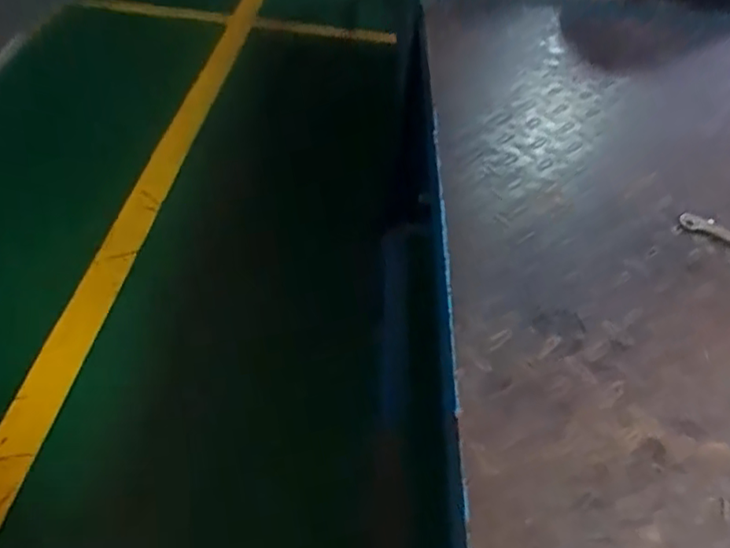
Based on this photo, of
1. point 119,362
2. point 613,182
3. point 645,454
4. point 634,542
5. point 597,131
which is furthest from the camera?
point 119,362

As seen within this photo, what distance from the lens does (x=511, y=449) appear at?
1.297 ft

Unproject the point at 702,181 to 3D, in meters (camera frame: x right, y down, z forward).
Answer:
(0.357, -0.098, 0.637)

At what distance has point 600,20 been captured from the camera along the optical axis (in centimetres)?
92.2

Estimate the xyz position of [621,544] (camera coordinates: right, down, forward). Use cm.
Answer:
(15.2, 16.0, 35.7)

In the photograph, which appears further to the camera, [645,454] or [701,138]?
[701,138]

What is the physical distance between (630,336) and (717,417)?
83 mm

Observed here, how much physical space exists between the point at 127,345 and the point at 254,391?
18.8 cm

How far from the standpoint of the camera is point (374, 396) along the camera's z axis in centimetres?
97.6

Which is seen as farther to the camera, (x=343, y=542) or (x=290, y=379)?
(x=290, y=379)

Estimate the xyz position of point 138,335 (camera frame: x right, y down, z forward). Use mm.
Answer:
(-306, 83, 818)

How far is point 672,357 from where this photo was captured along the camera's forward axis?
46.4cm

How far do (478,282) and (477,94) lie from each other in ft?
1.43

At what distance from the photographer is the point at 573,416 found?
1.364ft

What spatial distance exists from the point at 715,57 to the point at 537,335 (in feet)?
2.18

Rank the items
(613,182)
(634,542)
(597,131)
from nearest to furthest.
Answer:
1. (634,542)
2. (613,182)
3. (597,131)

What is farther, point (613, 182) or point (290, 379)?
point (290, 379)

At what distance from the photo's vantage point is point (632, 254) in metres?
0.55

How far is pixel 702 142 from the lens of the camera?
705mm

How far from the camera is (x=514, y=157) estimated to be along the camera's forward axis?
2.111 ft

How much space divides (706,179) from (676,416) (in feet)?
1.08

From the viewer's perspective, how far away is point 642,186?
0.62 metres

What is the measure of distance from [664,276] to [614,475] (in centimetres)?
21.7
